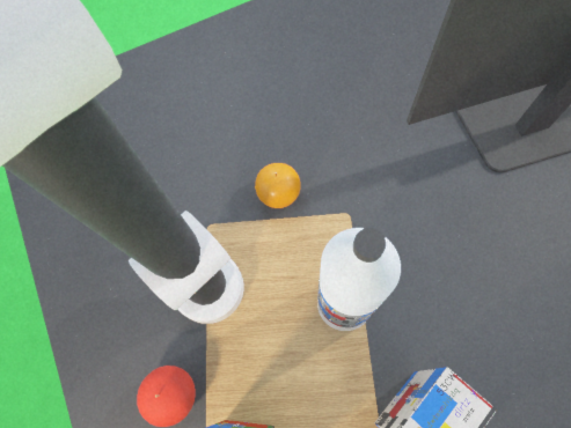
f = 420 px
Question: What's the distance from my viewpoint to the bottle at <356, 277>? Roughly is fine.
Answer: 0.43 m

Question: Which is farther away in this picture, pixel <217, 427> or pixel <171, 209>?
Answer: pixel <217, 427>

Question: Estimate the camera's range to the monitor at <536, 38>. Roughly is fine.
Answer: 0.56 m

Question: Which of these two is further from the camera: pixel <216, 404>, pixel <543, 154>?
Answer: pixel <543, 154>

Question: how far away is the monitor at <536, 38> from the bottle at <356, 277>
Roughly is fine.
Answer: 0.42 m

